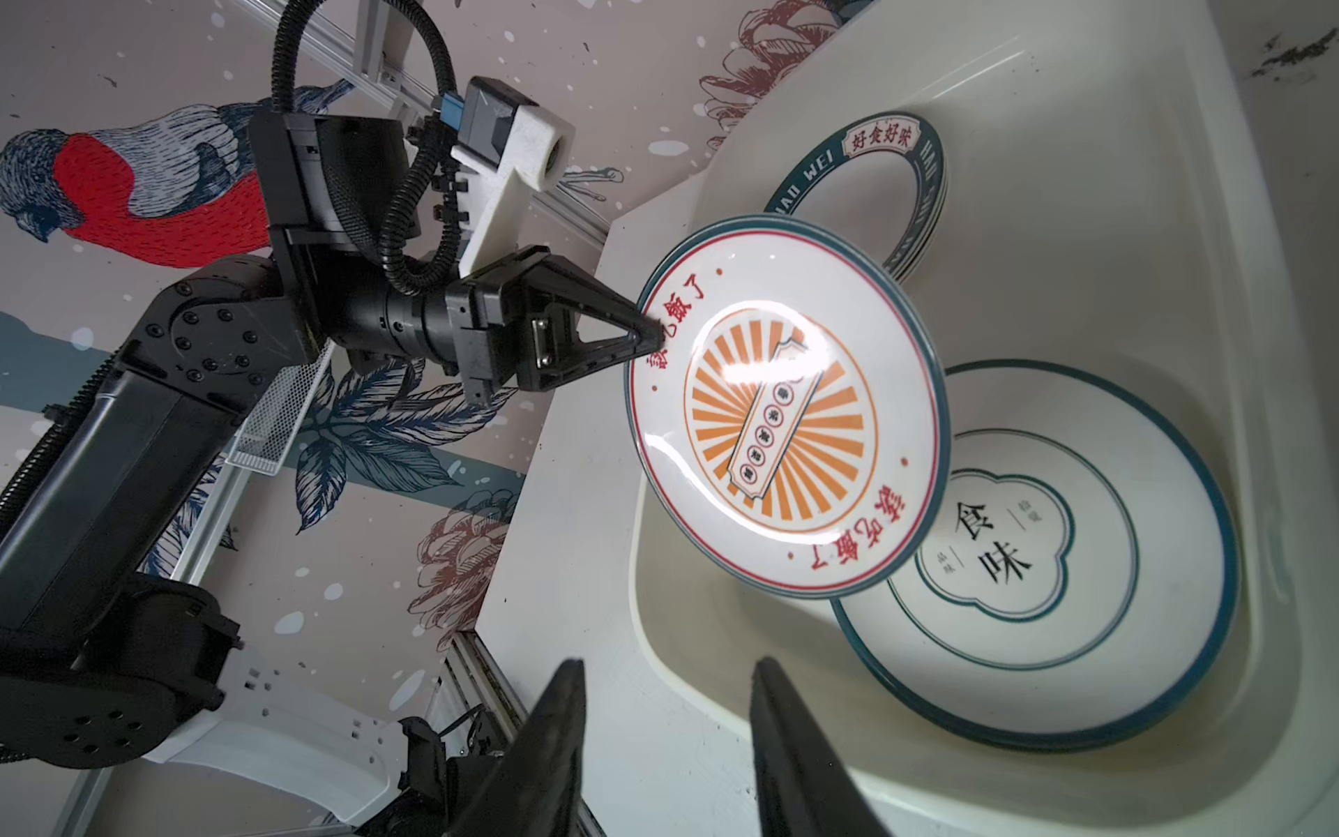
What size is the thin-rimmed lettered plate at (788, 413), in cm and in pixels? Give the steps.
Physical span: about 17.4 cm
Edges: (721, 222), (854, 591)
Span in pixels = sqrt((854 - 721)^2 + (591 - 222)^2) = 392 px
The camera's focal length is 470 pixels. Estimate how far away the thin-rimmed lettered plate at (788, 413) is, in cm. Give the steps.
Distance from the camera = focal length * physical span / span in pixels = 470 * 17.4 / 392 = 20.9 cm
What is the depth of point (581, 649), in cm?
51.4
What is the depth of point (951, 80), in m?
0.368
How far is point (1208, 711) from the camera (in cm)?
17.8
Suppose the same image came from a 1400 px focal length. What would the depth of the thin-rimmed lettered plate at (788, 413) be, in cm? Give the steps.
Distance from the camera = focal length * physical span / span in pixels = 1400 * 17.4 / 392 = 62.1 cm
